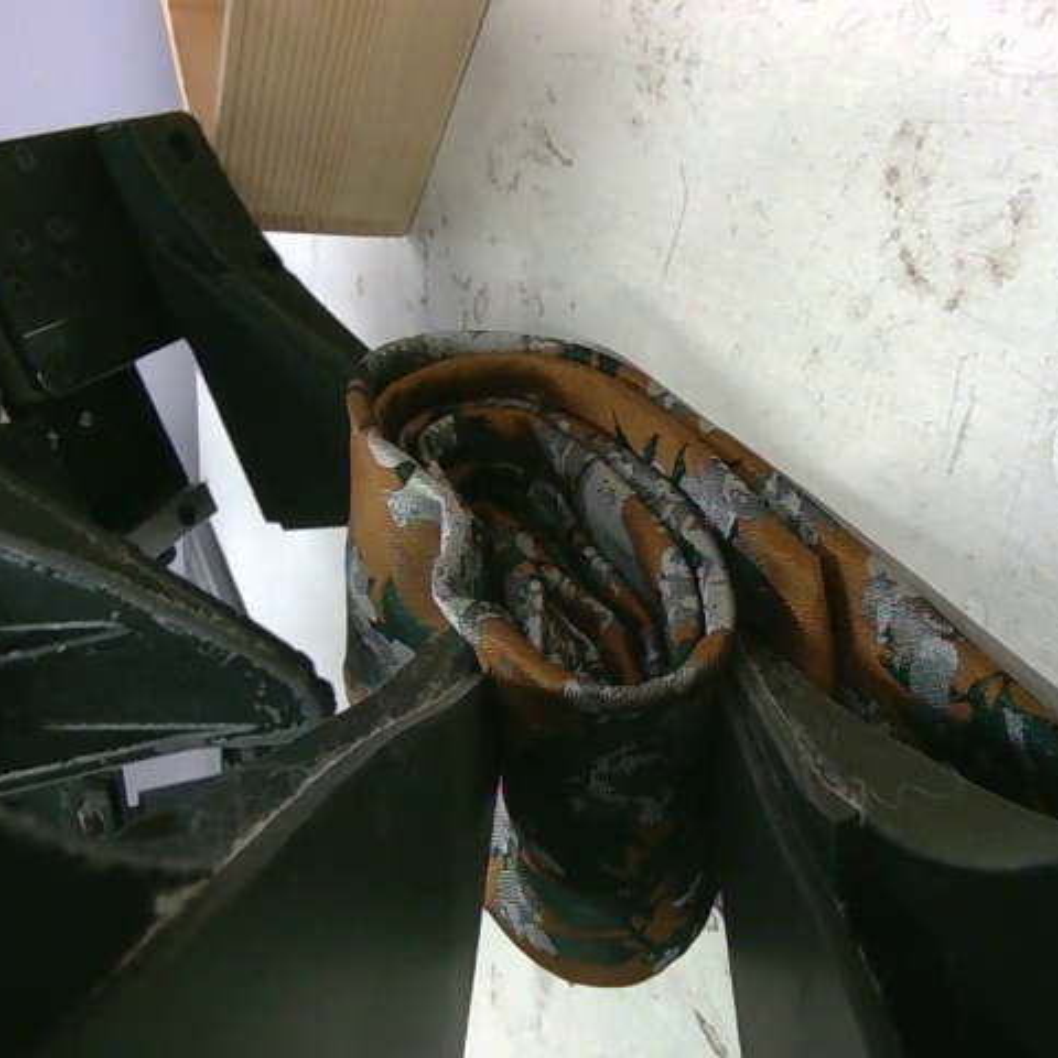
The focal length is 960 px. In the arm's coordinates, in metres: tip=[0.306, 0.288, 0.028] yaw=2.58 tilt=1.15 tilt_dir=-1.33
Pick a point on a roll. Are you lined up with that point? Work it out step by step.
Roll: at (591, 571)
Where the gripper would land if lowered vertically: (606, 644)
Offset right in the image ≈ -0.008 m
Offset up in the image ≈ 0.010 m
Image right, in the arm's axes = (cos(yaw), sin(yaw)) = (cos(2.58), sin(2.58)) = (-0.846, 0.533)
Image up, in the arm's axes = (-sin(yaw), cos(yaw)) = (-0.533, -0.846)
Move = offset right × image right + offset up × image up = -0.008 × (-0.846, 0.533) + 0.010 × (-0.533, -0.846) = (0.001, -0.013) m
New position = tip + move = (0.306, 0.288) + (0.001, -0.013) = (0.307, 0.275) m
Distance to move = √(0.001² + (-0.013)²) = 0.013 m
Lined up (within 0.02 m)? 0.013 < 0.02, so yes
